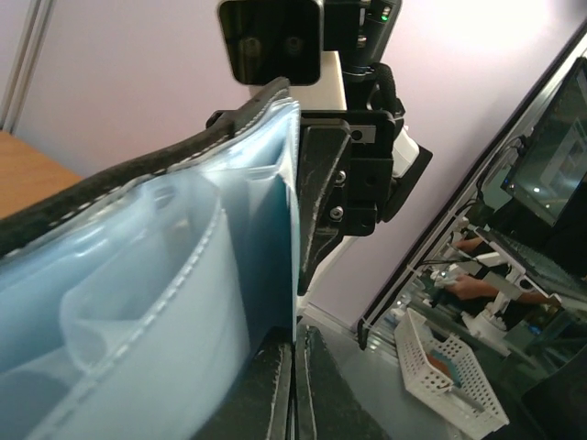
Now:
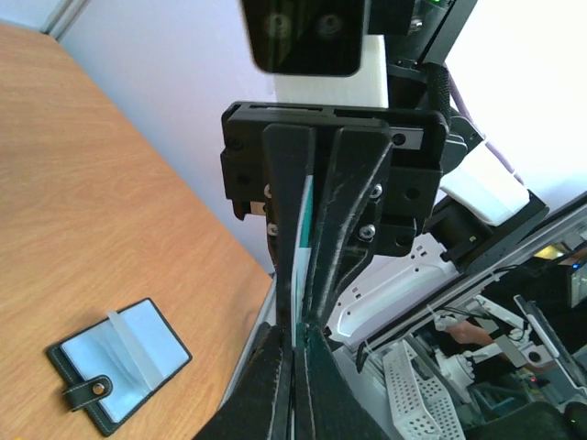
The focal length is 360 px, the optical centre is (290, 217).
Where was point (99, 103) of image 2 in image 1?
[55, 173]
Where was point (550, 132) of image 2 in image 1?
[457, 67]
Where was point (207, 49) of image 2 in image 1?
[133, 98]
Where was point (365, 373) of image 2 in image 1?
[371, 348]
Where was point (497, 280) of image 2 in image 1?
[463, 219]
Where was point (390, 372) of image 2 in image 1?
[400, 342]
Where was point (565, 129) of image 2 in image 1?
[470, 60]
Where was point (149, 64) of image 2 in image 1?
[90, 127]
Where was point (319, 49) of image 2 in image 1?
moved
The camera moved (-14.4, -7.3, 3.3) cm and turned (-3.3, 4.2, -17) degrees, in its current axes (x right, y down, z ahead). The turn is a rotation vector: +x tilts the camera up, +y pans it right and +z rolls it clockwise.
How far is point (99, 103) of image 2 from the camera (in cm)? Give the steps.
Same point in image 1: (55, 173)
Lens distortion: small
Without the rotation = (55, 173) rotated by (3.3, -4.2, 17) degrees = (40, 74)
Disparity in x = 40 - 99 = -59 px
Pixels from centre = 40 - 290 = -250 px
Depth = (focal length * move right - pixels from centre * move ahead) / disparity = (360 * (-14.4) - (-250) * 3.3) / (-59) = (-5184 - (-825)) / (-59) = -4359 / (-59) = 73.9 cm
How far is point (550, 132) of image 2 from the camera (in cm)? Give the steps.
Same point in image 1: (457, 67)
Lens distortion: small
Without the rotation = (457, 67) rotated by (3.3, -4.2, 17) degrees = (468, 100)
Disparity in x = 468 - 550 = -82 px
Pixels from centre = 468 - 290 = 178 px
Depth = (focal length * move right - pixels from centre * move ahead) / disparity = (360 * (-14.4) - 178 * 3.3) / (-82) = (-5184 - 587.4) / (-82) = -5771.4 / (-82) = 70.4 cm
